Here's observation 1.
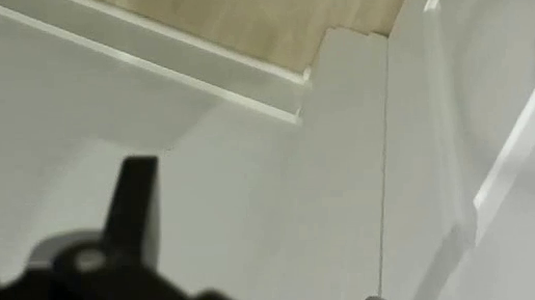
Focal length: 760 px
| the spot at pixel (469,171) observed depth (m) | 0.609 |
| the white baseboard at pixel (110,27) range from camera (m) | 1.424 |
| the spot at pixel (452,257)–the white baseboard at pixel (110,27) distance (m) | 1.006 |
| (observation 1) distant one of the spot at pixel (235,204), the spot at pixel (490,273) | spot at pixel (235,204) |
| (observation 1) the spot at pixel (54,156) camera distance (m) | 1.006 |
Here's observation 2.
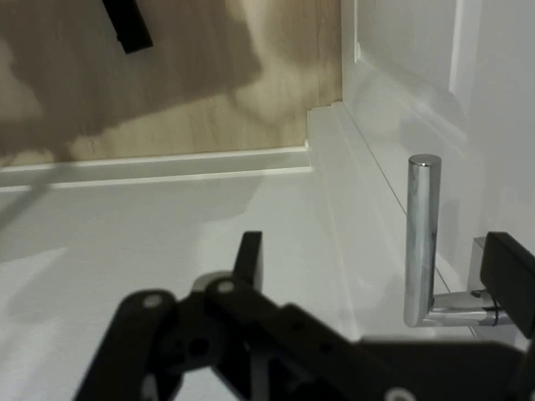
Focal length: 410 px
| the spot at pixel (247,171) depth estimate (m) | 1.154 |
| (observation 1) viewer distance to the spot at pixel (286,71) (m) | 1.508 |
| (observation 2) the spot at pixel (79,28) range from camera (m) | 1.187 |
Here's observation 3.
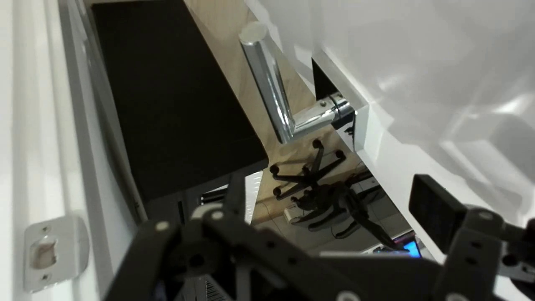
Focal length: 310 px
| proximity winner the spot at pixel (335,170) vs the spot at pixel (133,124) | spot at pixel (133,124) |
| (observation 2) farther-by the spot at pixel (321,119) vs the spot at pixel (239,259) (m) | 0.971 |
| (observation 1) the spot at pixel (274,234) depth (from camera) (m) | 0.772 |
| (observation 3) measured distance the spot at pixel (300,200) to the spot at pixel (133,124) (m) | 1.753 |
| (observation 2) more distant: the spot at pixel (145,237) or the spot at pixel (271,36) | spot at pixel (271,36) |
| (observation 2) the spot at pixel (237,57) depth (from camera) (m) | 1.221 |
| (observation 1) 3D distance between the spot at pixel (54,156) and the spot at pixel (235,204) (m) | 0.251 |
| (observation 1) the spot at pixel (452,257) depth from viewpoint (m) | 0.572 |
